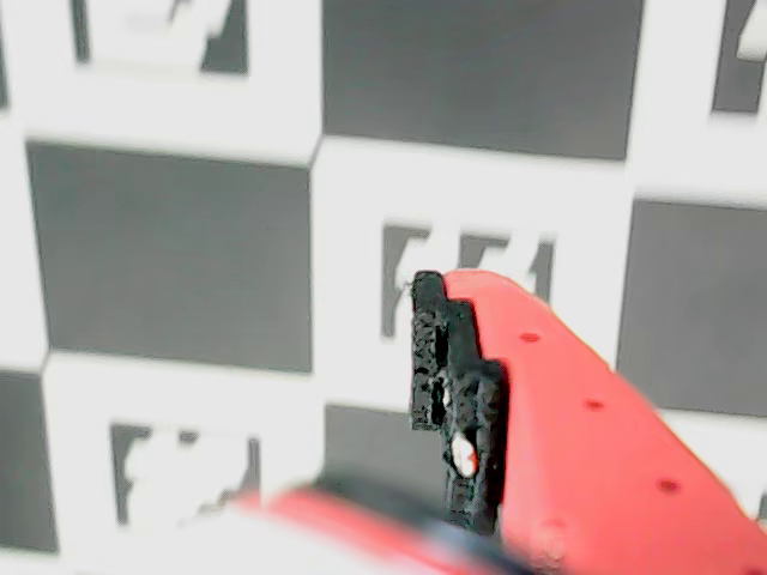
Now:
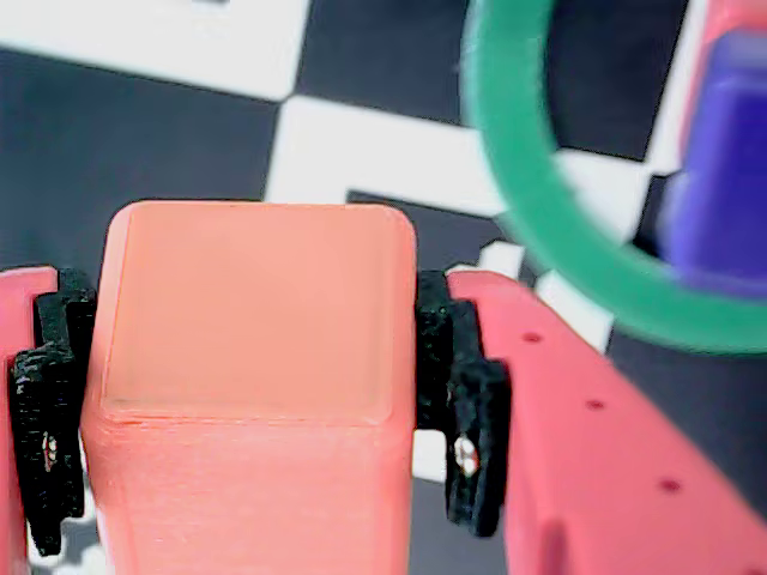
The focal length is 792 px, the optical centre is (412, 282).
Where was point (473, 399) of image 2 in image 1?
on the gripper
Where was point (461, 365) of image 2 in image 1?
on the gripper
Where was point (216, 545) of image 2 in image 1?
out of view
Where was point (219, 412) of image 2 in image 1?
out of view
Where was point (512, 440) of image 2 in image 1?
on the gripper
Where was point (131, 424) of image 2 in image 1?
out of view
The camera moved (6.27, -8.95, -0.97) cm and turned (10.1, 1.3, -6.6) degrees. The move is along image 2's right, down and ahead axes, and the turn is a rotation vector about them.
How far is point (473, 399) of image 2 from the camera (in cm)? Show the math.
In image 1: it moves with the camera, so can't triangulate
Estimated depth ≈ 9.7 cm
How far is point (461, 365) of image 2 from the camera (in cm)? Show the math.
In image 1: it moves with the camera, so can't triangulate
Estimated depth ≈ 10.0 cm
